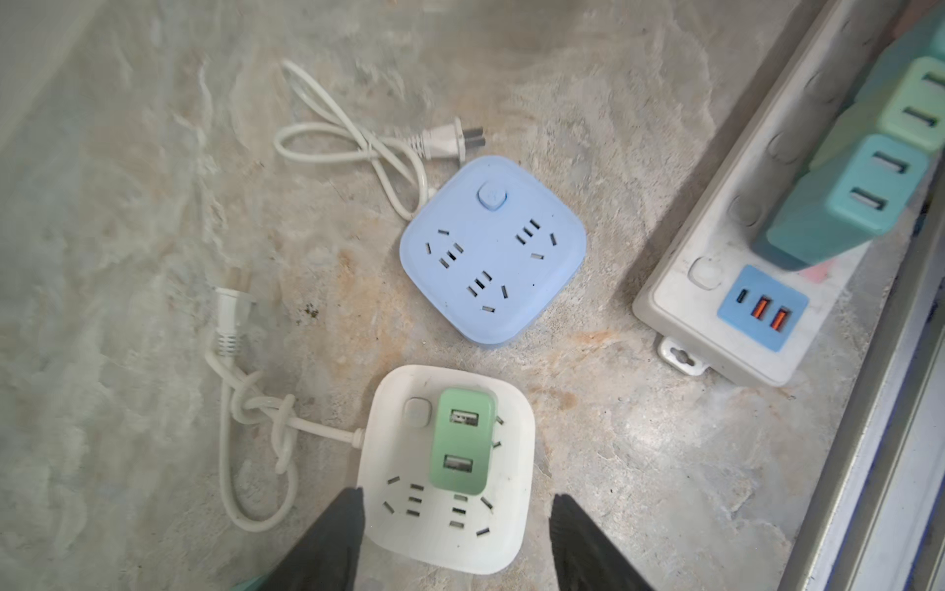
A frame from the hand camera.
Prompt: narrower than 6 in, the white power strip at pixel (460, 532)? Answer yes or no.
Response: Yes.

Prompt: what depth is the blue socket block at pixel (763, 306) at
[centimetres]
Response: 17.6 cm.

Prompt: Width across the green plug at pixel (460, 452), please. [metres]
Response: 0.025 m.

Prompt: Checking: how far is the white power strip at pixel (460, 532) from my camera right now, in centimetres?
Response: 18.0 cm.

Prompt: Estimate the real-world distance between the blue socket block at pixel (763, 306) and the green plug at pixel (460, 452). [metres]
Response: 0.176 m.

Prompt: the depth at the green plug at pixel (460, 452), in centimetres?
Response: 14.2 cm.

